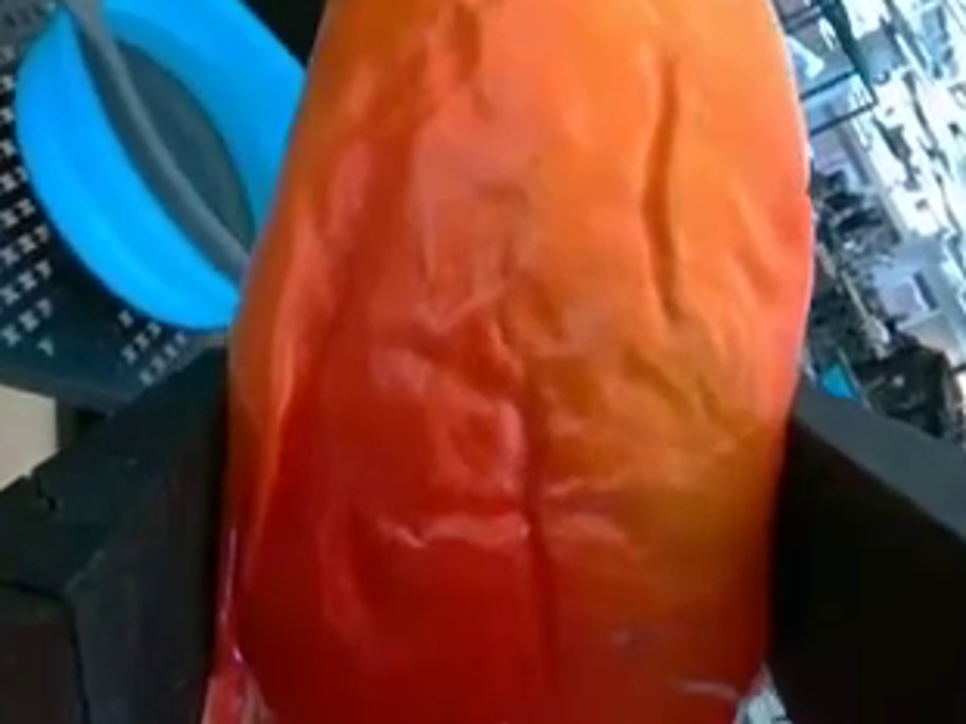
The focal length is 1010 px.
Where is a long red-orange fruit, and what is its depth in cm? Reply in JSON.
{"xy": [520, 330], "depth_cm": 8.2}
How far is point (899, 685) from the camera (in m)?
0.07
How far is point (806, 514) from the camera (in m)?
0.08
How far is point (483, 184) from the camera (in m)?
0.08
